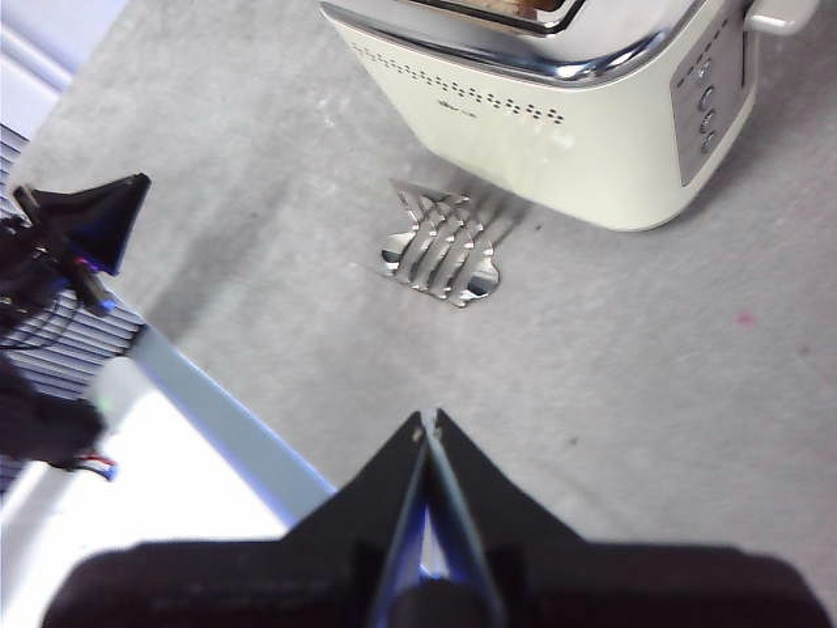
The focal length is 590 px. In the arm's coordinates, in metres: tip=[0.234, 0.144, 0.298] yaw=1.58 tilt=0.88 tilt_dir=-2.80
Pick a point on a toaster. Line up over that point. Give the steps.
Toaster: at (576, 92)
Spot straight below the gripper: (596, 549)
Error right in the image ≈ 0.033 m (measured parallel to the ground, though from here the point appears left of the landing spot)
Error up in the image ≈ 0.191 m
Image right, in the arm's axes = (cos(yaw), sin(yaw)) = (cos(1.58), sin(1.58)) = (-0.009, 1.000)
Image up, in the arm's axes = (-sin(yaw), cos(yaw)) = (-1.000, -0.009)
Move = error right * image right + error up * image up = 0.033 * (-0.009, 1.000) + 0.191 * (-1.000, -0.009) = (-0.191, 0.031) m
Target = tip + move = (0.234, 0.144) + (-0.191, 0.031) = (0.043, 0.175) m
Distance to move = sqrt((-0.191)^2 + 0.031^2) = 0.193 m
Lined up already (within 0.02 m)? 0.193 >= 0.02, so no
